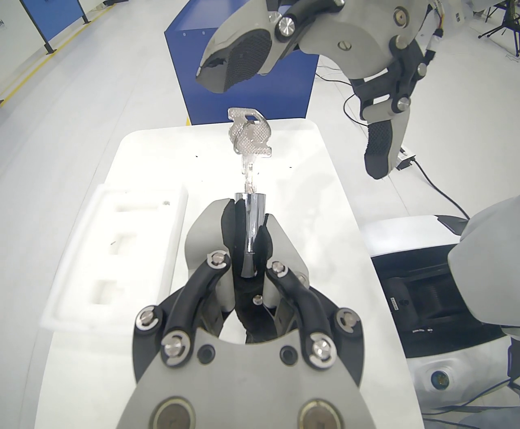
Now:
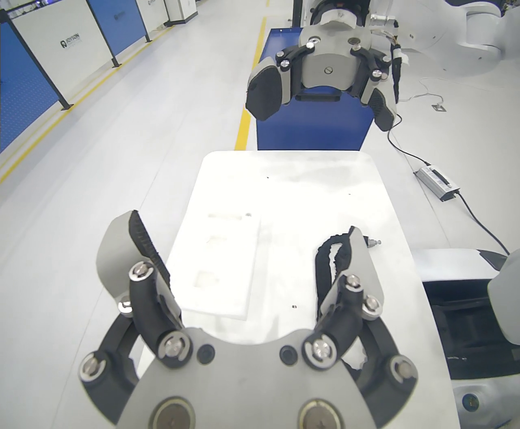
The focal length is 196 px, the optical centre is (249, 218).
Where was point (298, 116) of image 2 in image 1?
hidden
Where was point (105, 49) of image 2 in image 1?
[35, 35]
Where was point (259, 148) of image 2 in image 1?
[192, 122]
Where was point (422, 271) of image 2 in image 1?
[377, 244]
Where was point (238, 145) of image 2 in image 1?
hidden
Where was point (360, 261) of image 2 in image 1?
moved
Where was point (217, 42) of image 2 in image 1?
[162, 17]
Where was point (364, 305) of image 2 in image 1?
on the gripper
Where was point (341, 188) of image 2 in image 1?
[283, 160]
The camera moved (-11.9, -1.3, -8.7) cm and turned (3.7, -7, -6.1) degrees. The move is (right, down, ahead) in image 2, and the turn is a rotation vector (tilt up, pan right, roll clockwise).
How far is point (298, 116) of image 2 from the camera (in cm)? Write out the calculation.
Match in image 1: hidden, so can't triangulate
Depth ≈ 66.7 cm
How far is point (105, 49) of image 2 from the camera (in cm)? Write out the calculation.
Match in image 1: (35, 35)
Lens distortion: too large to triangulate
Depth ≈ 295.6 cm
